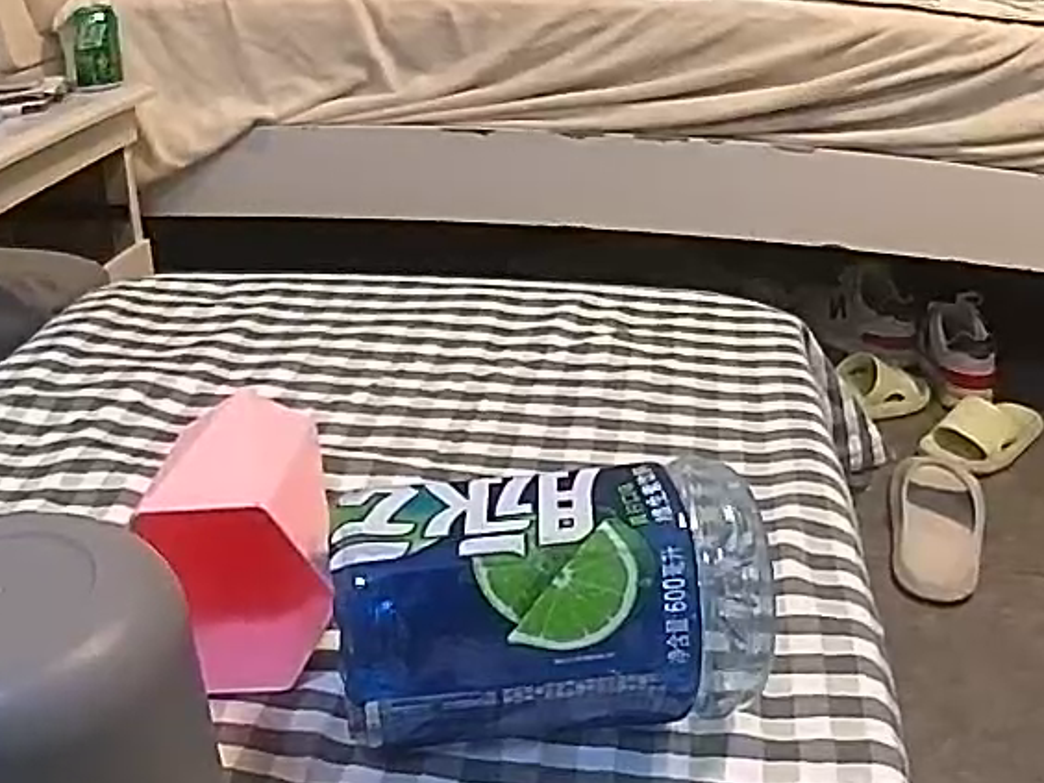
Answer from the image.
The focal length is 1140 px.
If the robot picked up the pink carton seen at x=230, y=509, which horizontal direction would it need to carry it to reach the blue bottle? right
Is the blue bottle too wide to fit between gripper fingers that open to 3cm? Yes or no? Yes.
